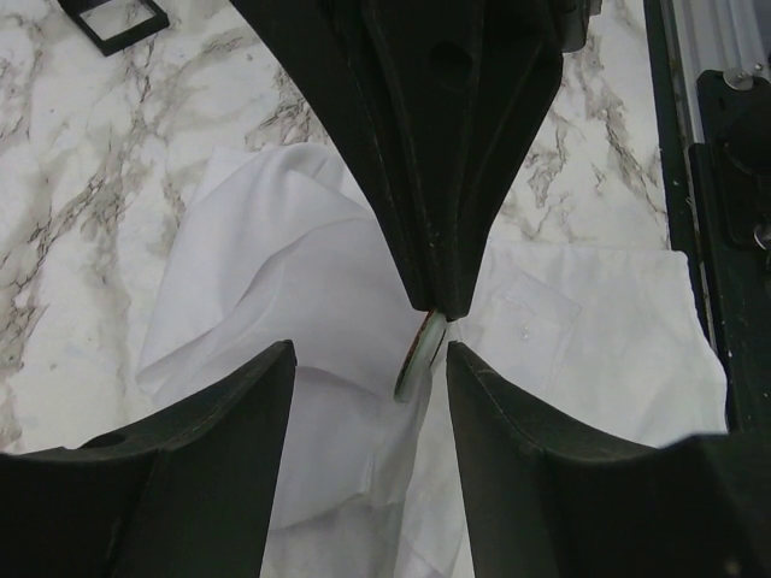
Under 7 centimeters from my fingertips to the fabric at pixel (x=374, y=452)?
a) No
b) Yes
b)
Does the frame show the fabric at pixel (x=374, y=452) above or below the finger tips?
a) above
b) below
b)
